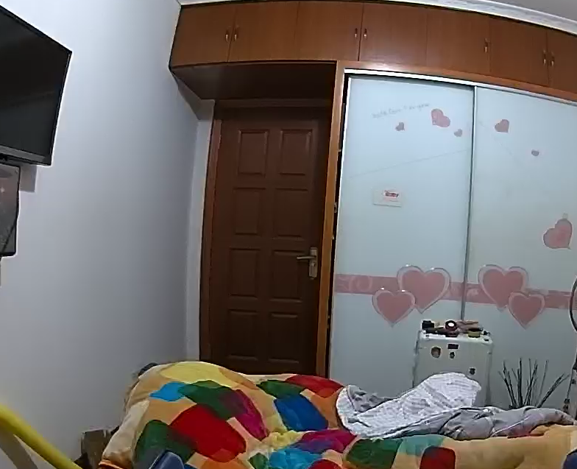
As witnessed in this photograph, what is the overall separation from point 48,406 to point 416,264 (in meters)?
1.910

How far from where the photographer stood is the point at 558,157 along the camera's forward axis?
222.8 centimetres

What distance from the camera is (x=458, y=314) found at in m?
2.277

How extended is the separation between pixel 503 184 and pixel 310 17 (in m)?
1.470

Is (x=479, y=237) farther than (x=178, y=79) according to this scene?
No

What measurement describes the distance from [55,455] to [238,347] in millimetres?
1826

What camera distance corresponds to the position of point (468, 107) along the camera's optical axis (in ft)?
7.671

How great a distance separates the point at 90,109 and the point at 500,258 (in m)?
2.184

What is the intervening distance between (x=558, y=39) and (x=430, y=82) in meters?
0.889

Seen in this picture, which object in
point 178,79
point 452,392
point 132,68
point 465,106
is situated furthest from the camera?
point 178,79

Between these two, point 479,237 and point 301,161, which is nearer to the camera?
point 479,237

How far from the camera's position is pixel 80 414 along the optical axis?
1741 mm

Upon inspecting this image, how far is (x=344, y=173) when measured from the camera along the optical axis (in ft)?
8.003

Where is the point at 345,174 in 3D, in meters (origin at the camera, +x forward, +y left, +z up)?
(2.438, -0.300, 0.331)

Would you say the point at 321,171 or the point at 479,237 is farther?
the point at 321,171

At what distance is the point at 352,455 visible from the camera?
3.169 ft

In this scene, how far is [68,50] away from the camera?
1.488 m

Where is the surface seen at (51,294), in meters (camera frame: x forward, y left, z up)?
(1.628, 0.956, -0.188)

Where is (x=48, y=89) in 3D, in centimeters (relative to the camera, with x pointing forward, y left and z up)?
(141.6, 87.8, 55.4)

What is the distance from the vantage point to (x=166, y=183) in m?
2.770

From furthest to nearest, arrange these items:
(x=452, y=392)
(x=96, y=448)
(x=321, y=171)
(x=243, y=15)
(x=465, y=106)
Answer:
(x=321, y=171)
(x=243, y=15)
(x=465, y=106)
(x=96, y=448)
(x=452, y=392)

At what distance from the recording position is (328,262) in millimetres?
2411

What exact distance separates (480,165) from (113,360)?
2.177 metres
